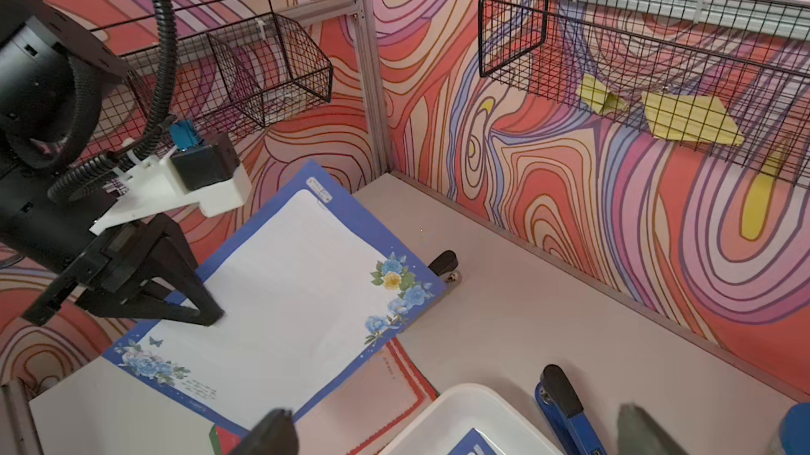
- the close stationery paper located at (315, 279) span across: 6.3 inches.
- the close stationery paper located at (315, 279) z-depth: 14.1 inches.
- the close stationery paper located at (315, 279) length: 9.2 inches.
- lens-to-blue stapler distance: 21.2 inches.
